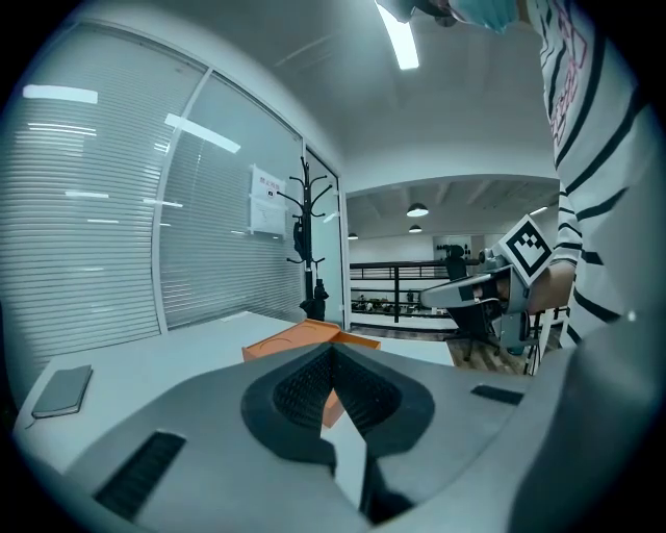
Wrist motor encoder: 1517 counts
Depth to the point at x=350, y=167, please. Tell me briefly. 2.37 metres or so.
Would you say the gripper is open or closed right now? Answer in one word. Open
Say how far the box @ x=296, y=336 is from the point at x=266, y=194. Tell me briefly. I'd say 1.03 metres.
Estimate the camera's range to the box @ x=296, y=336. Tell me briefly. 0.42 metres, roughly.
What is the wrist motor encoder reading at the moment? 1517 counts
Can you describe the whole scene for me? A gripper is held over a white table in an office-like room, with an orange container just ahead and a grey notebook to the left. Behind the table are glass partitions with blinds and a dark coat stand. On the right, a person in a striped top stands close by, and a black-and-white square marker is visible near an office chair.
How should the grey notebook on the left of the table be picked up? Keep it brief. Grip it by the edges, keeping it shut.
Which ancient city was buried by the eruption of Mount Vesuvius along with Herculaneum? Pompeii
